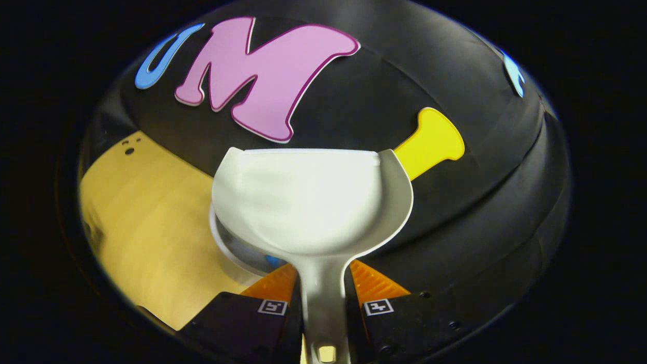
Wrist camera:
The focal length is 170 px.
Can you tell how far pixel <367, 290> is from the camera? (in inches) Around 3.1 in
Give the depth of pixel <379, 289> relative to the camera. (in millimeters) Around 78 mm
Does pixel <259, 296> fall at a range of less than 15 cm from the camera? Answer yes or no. Yes
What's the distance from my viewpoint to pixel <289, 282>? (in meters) Around 0.091 m
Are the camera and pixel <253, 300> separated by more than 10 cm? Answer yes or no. No
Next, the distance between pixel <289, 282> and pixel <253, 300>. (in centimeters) Around 3.5 cm
